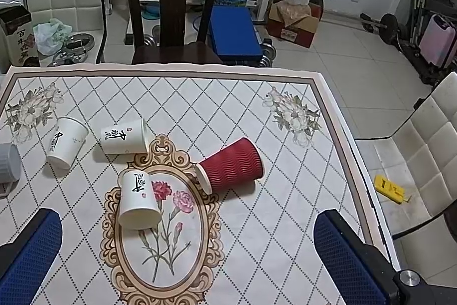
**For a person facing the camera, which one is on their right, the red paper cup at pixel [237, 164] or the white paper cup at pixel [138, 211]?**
the white paper cup

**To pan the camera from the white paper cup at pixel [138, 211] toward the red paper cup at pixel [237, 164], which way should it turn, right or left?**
right

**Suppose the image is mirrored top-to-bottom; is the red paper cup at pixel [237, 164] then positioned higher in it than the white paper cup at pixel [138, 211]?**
no

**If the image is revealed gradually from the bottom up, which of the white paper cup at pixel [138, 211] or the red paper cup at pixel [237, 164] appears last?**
the red paper cup

